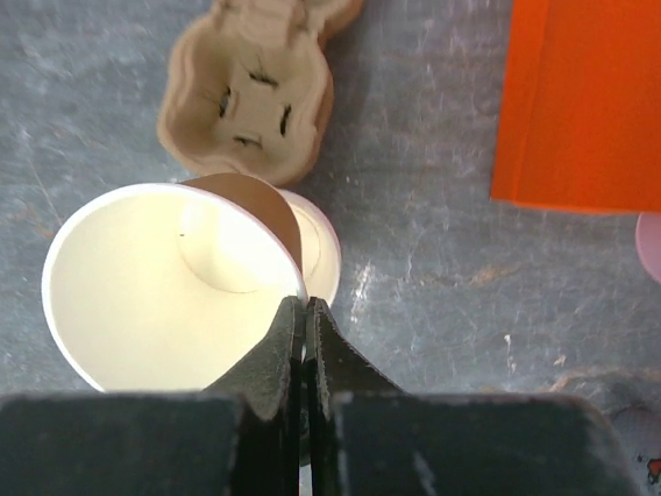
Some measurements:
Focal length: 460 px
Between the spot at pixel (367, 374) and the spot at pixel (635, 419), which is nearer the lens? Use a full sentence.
Comparing the spot at pixel (635, 419) with the spot at pixel (367, 374), the nearer to the camera is the spot at pixel (367, 374).
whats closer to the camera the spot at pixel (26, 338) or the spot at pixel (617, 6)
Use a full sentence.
Checking the spot at pixel (26, 338) against the spot at pixel (617, 6), the one with less depth is the spot at pixel (617, 6).
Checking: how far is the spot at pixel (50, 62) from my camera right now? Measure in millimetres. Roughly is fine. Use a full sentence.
In camera coordinates, the spot at pixel (50, 62) has a depth of 348 mm.
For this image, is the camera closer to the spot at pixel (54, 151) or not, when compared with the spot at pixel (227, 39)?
No
